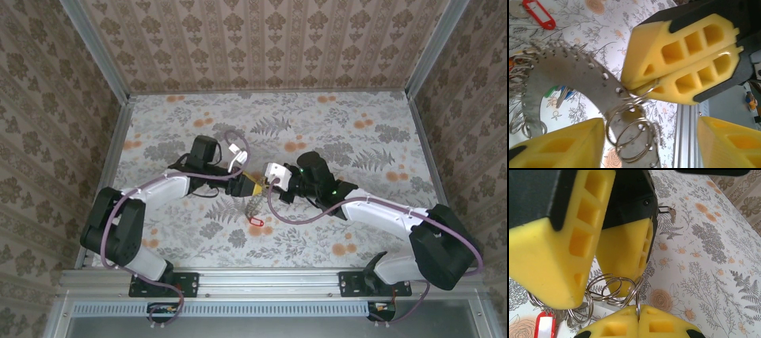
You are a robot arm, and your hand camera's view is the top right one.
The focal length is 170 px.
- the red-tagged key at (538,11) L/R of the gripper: left
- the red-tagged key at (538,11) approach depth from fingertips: 17 centimeters
